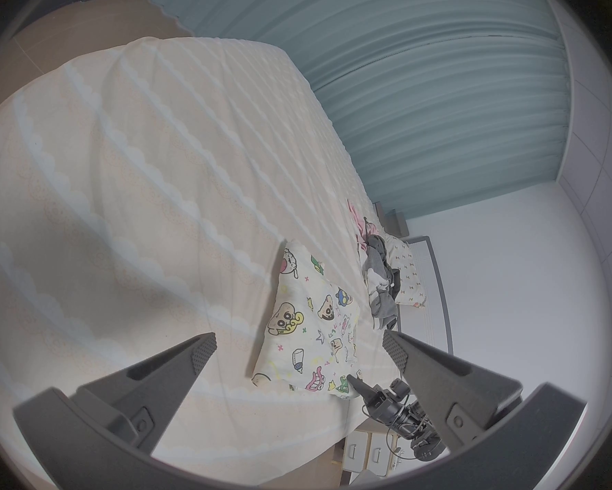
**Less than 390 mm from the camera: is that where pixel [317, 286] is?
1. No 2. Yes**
2

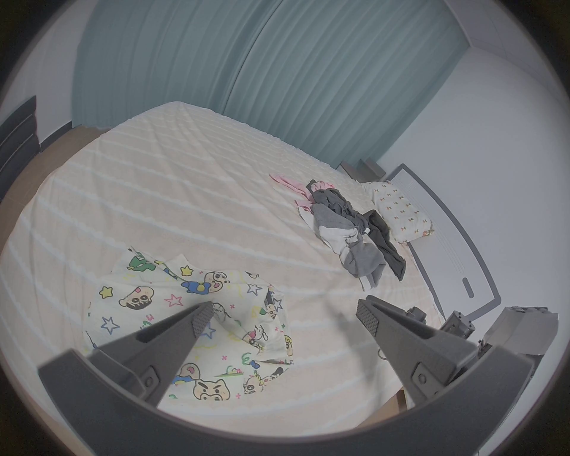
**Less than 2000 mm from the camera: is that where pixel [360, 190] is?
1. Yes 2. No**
1

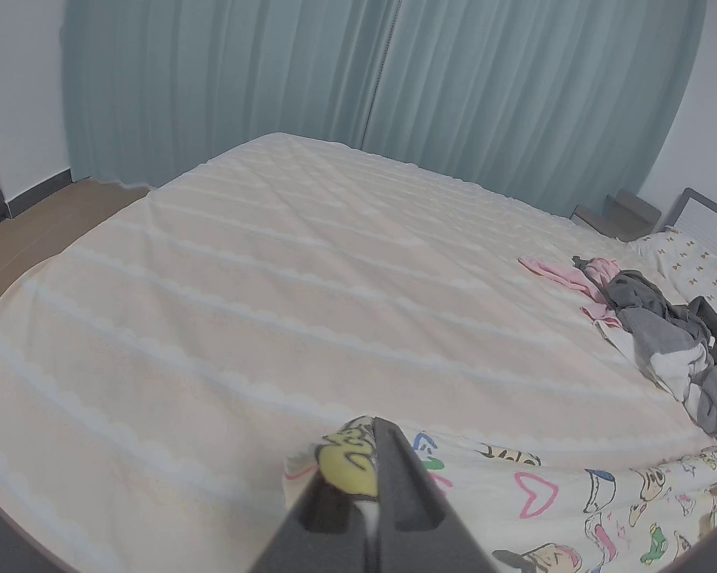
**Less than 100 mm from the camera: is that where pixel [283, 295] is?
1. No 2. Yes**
1

